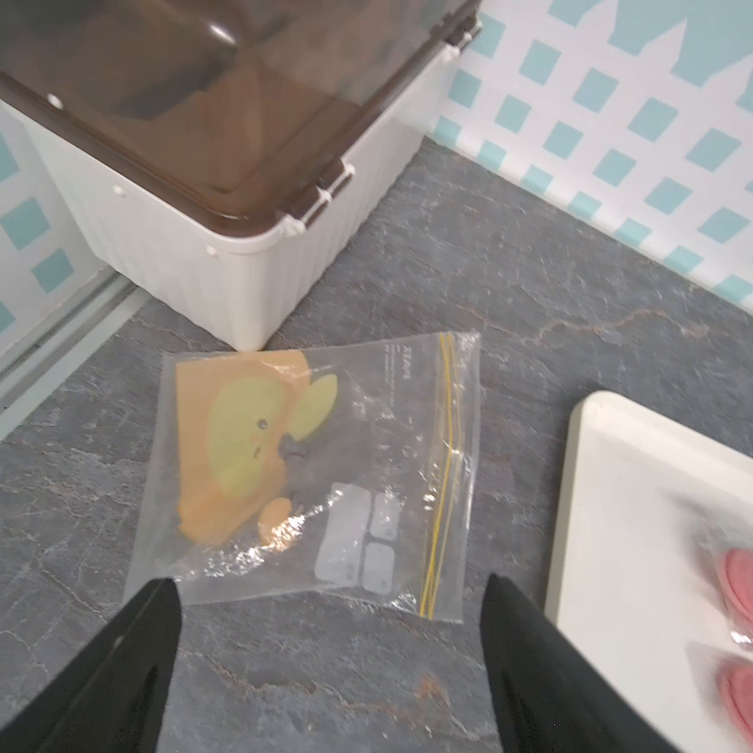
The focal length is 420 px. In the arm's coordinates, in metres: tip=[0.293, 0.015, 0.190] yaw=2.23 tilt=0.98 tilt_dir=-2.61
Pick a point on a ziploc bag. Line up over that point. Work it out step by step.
Ziploc bag: at (309, 487)
Spot straight below the gripper: (271, 608)
Error right in the picture ≈ 0.022 m
Error up in the picture ≈ 0.068 m
Picture right, in the arm's axes = (cos(yaw), sin(yaw)) = (cos(2.23), sin(2.23)) = (-0.612, 0.790)
Picture up, in the arm's axes = (-sin(yaw), cos(yaw)) = (-0.790, -0.612)
Move = error right * picture right + error up * picture up = 0.022 * (-0.612, 0.790) + 0.068 * (-0.790, -0.612) = (-0.067, -0.024) m
New position = tip + move = (0.293, 0.015) + (-0.067, -0.024) = (0.226, -0.009) m
Distance to move = sqrt((-0.067)^2 + (-0.024)^2) = 0.071 m
Lined up already (within 0.02 m)? 0.071 >= 0.02, so no
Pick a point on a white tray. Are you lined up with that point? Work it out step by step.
White tray: at (630, 602)
Spot straight below the gripper: (271, 608)
Error right in the picture ≈ 0.236 m
Error up in the picture ≈ 0.001 m
Picture right, in the arm's axes = (cos(yaw), sin(yaw)) = (cos(2.23), sin(2.23)) = (-0.612, 0.790)
Picture up, in the arm's axes = (-sin(yaw), cos(yaw)) = (-0.790, -0.612)
Move = error right * picture right + error up * picture up = 0.236 * (-0.612, 0.790) + 0.001 * (-0.790, -0.612) = (-0.145, 0.186) m
New position = tip + move = (0.293, 0.015) + (-0.145, 0.186) = (0.148, 0.201) m
Distance to move = sqrt((-0.145)^2 + 0.186^2) = 0.236 m
Lined up (within 0.02 m)? 0.236 >= 0.02, so no
